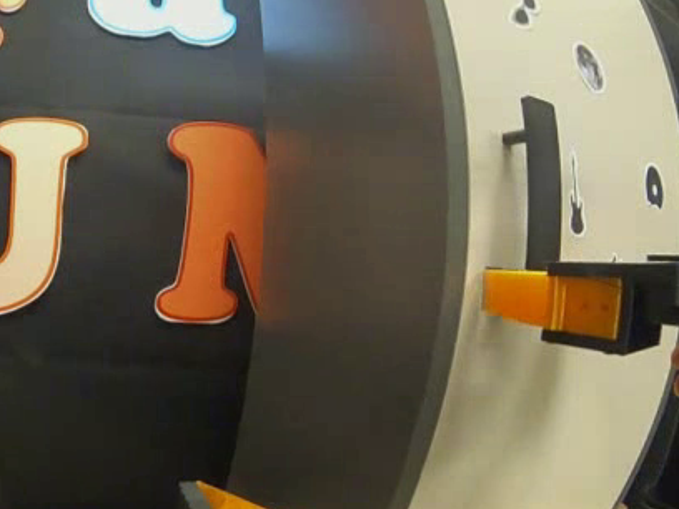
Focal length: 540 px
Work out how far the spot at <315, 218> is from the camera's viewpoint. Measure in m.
0.495 m
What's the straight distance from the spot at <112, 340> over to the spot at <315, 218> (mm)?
336 mm
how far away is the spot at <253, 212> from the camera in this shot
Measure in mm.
702 mm
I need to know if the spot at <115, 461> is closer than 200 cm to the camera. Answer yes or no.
yes
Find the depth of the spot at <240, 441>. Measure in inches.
23.4 in
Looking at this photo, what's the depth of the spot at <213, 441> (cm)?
69.4 cm
